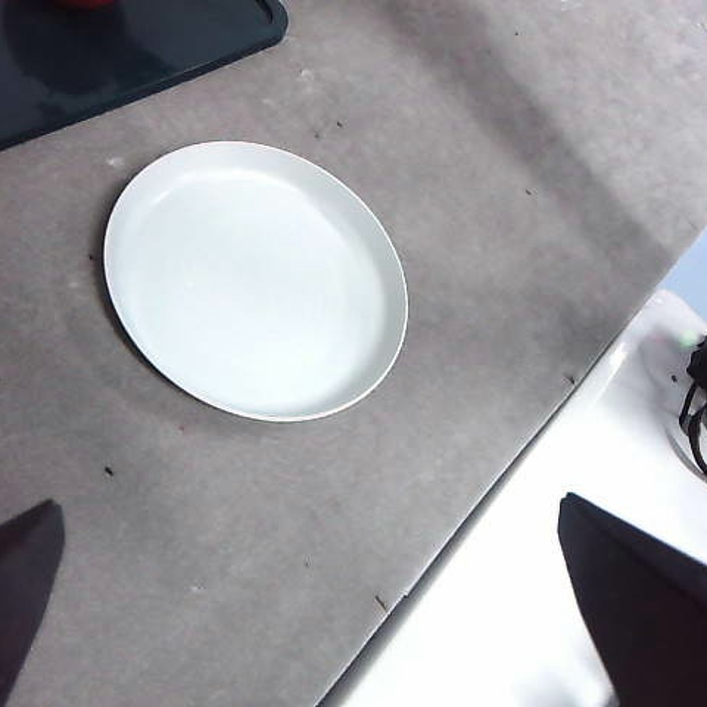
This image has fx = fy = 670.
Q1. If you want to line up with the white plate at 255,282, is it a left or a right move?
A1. Left, I think.

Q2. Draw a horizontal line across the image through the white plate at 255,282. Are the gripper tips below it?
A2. Yes.

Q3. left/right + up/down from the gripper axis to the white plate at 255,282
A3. It's 3.6 cm to the left and 3.1 cm down.

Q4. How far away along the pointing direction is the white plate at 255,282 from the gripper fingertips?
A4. The white plate at 255,282: 29.4 cm.

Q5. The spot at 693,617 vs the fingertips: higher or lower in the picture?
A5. In the picture, the spot at 693,617 appears lower than the fingertips.

